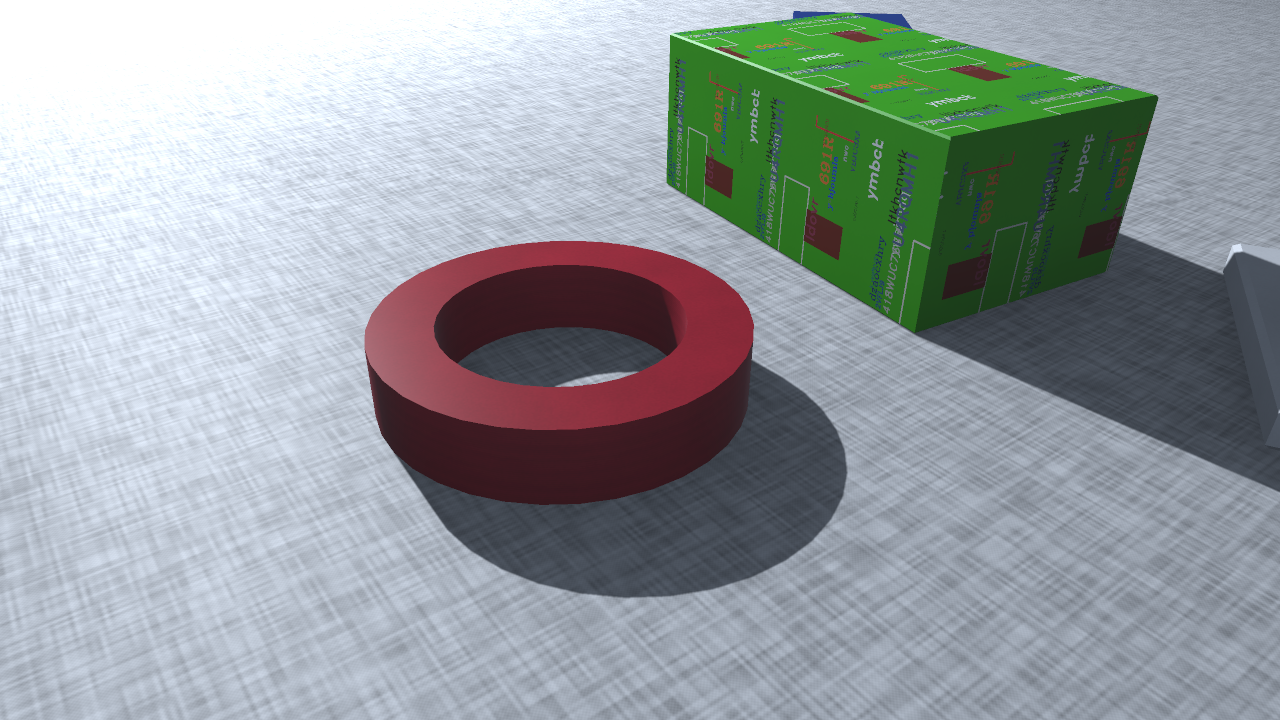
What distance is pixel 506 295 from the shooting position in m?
0.315

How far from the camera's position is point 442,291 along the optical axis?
29.9 cm

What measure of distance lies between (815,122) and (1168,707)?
8.77 inches

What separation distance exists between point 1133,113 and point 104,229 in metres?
0.407

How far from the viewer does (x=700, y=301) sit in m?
0.294

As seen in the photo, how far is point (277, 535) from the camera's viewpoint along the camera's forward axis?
0.236 m

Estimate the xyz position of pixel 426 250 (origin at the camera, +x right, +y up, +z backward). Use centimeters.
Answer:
(-8.7, 4.5, -38.2)

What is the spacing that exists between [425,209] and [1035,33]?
21.94 inches

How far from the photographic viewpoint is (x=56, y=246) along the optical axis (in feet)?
1.253

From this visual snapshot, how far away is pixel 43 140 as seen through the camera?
49.6 cm

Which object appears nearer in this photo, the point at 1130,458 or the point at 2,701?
the point at 2,701

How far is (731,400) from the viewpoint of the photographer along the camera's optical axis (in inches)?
10.34

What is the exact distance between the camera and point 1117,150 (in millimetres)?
337

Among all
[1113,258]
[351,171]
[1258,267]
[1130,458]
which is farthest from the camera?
[351,171]

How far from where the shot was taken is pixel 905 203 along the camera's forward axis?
31.4 cm

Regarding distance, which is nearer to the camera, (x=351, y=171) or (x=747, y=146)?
(x=747, y=146)

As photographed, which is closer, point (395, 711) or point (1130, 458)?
point (395, 711)

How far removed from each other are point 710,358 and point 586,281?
2.80 inches

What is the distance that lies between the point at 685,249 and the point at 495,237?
0.262ft

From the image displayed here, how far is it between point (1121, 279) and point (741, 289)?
0.150m

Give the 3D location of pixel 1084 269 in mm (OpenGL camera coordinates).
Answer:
(171, 35, -362)

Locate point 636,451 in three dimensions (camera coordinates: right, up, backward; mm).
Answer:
(-1, -24, -244)

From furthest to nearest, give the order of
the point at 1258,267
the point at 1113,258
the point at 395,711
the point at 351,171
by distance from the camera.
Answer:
the point at 351,171
the point at 1113,258
the point at 1258,267
the point at 395,711
